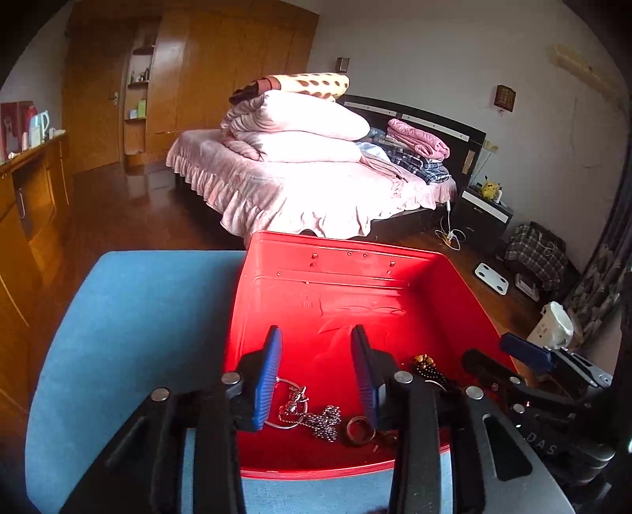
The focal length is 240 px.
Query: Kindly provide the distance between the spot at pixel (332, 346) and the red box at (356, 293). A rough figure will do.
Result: 9 centimeters
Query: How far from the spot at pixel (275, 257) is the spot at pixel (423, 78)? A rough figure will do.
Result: 280 centimeters
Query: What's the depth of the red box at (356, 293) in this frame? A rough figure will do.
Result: 31 centimeters
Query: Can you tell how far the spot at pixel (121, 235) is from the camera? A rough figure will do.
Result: 117 centimeters
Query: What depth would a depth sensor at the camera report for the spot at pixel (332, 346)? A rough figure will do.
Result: 24 centimeters
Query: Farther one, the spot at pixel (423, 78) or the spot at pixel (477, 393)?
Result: the spot at pixel (423, 78)
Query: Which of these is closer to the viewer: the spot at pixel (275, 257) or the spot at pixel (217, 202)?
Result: the spot at pixel (275, 257)
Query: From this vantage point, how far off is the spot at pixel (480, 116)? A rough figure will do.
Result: 157 centimeters
